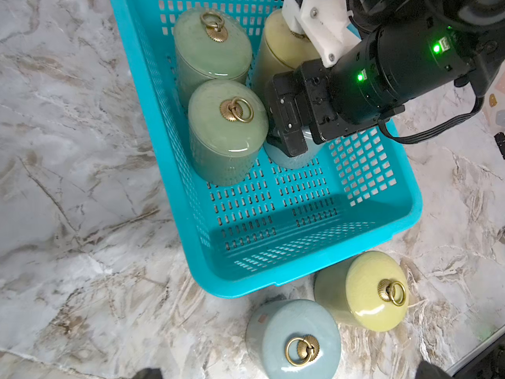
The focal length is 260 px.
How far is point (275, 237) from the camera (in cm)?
34.2
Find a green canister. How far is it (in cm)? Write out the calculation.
Position in the image: (212, 42)
Edges: (176, 60), (252, 54)
Size in the image = √((252 − 176)² + (60 − 54)²) = 76 px
Actual size ≈ 7.6 cm
Distance from the camera = focal length × actual size ÷ size in the image = 260 × 7.6 ÷ 76 = 26.0 cm
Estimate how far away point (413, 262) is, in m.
0.417
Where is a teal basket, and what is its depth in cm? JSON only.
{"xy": [267, 229], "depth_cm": 34.1}
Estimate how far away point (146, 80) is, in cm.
22.6
